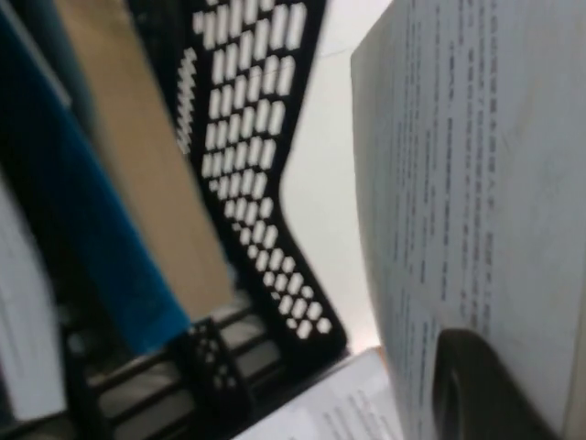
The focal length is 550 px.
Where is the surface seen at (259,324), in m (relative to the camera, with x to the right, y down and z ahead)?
(-0.024, 0.079, 0.449)

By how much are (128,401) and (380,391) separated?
0.605ft

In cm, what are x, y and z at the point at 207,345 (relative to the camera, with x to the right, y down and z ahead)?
(-5.8, 8.4, 39.3)

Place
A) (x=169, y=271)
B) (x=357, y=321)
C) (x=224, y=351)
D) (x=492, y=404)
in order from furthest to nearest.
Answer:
(x=357, y=321) > (x=224, y=351) > (x=169, y=271) > (x=492, y=404)

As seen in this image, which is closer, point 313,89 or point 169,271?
point 169,271

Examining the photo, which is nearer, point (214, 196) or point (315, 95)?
point (214, 196)

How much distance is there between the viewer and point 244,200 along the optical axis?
0.437m

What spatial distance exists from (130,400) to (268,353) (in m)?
0.110

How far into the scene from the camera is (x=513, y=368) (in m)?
0.098

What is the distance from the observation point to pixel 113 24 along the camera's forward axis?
8.02 inches

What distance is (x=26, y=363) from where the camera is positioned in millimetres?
167

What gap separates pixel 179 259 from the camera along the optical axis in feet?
0.669

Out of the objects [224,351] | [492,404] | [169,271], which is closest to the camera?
[492,404]

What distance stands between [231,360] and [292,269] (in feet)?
0.284

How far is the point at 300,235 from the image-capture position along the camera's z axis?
1.867 feet

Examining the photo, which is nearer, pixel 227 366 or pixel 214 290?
pixel 214 290

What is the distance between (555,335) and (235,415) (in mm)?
328

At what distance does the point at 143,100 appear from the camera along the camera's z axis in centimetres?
20.5

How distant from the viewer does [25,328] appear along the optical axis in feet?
0.548

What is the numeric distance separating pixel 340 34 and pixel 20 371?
0.480 meters

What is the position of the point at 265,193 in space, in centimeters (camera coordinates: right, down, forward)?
(-1.8, -2.5, 41.6)

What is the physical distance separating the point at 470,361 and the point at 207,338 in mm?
316

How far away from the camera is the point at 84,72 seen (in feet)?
0.641
